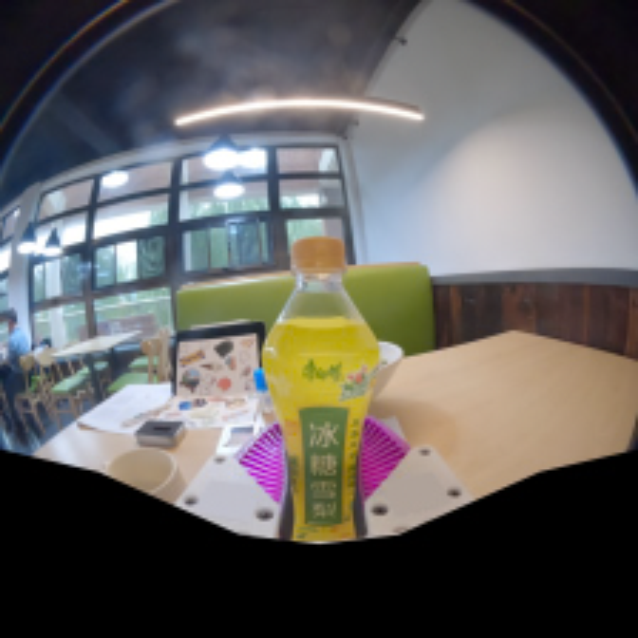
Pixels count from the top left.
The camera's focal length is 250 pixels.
Of point (x=197, y=232) and point (x=485, y=311), the camera is closer to point (x=485, y=311).
Comparing how far point (x=482, y=434) and point (x=132, y=340) are from the camera, the nearer is point (x=482, y=434).
The distance between the lens and point (x=152, y=280) is 2.54 meters.
Seen from the camera, point (x=240, y=172) lies at a depth of 2.75 meters.
Point (x=485, y=420) lies at roughly 0.28 meters from the camera.
The vector from point (x=197, y=232) to point (x=485, y=311) has a length of 3.06 meters.
